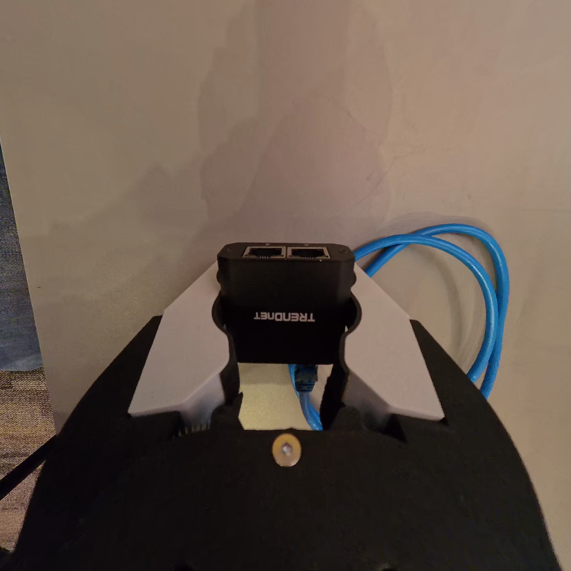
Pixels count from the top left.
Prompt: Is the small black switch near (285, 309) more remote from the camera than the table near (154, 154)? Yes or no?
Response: no

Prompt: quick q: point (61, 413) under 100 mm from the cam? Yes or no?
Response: no

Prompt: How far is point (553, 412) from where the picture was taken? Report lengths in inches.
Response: 7.7

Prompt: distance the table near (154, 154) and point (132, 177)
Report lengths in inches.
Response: 0.7

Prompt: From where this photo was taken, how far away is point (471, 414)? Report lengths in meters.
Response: 0.060

